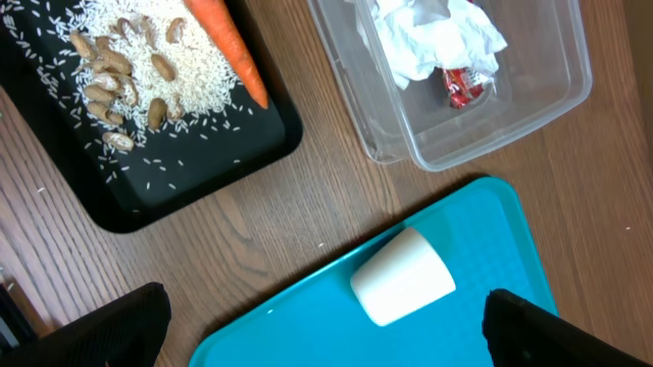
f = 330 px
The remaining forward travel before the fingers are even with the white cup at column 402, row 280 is eighteen centimetres.
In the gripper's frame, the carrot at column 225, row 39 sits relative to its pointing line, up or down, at six centimetres up.
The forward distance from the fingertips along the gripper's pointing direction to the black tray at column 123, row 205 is nineteen centimetres.
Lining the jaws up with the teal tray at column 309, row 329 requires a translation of two centimetres to the left and twenty-three centimetres down.
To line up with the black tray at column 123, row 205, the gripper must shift left.
